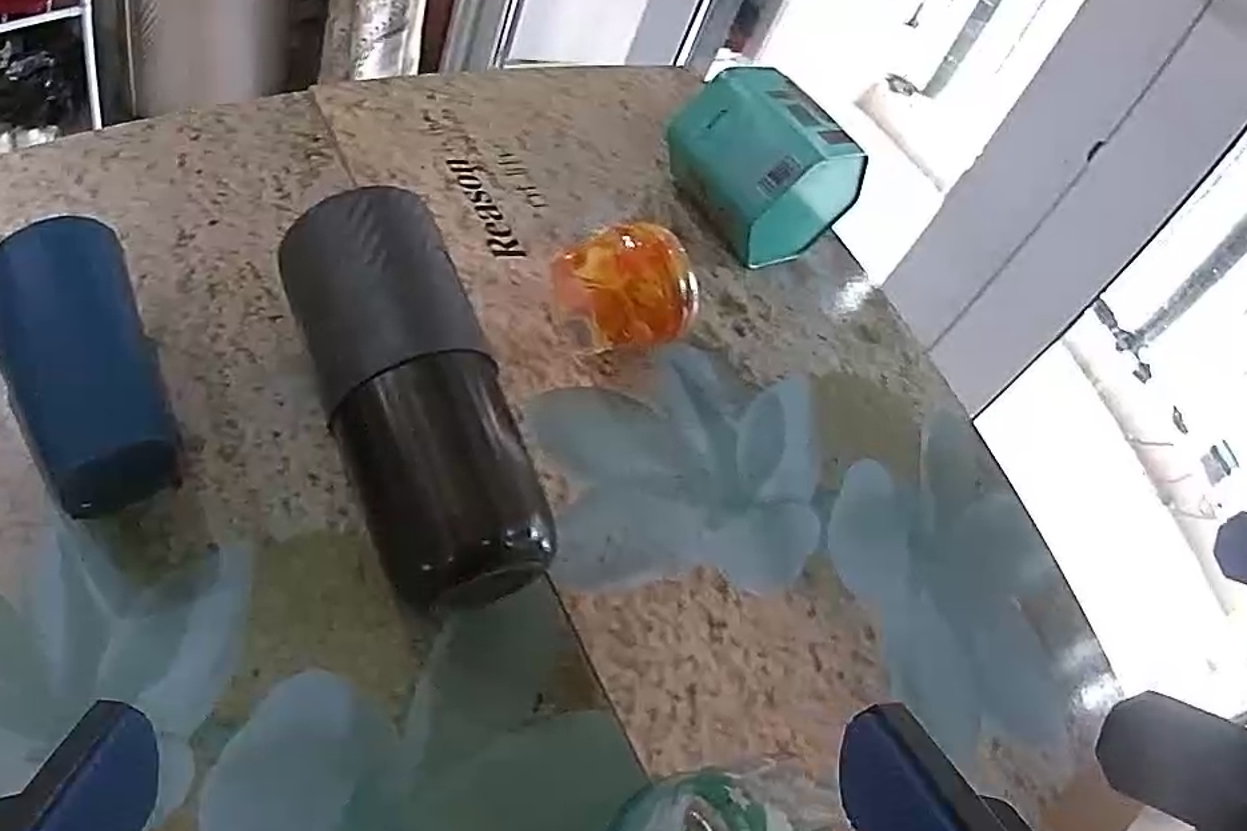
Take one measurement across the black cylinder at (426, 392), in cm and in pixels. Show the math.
Physical size ≈ 6.8 cm
Opposite edges: (331, 429), (495, 367)
Size in the image = √((495 − 331)² + (429 − 367)²) = 175 px
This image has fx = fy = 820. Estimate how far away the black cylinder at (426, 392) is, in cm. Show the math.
Distance from the camera = focal length × physical size / size in the image = 820 × 6.8 / 175 = 31.9 cm
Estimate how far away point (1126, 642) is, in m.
1.42
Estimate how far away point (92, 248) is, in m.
0.30
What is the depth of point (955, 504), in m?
0.44
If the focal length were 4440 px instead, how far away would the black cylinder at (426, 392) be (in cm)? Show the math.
Distance from the camera = focal length × physical size / size in the image = 4440 × 6.8 / 175 = 172.5 cm
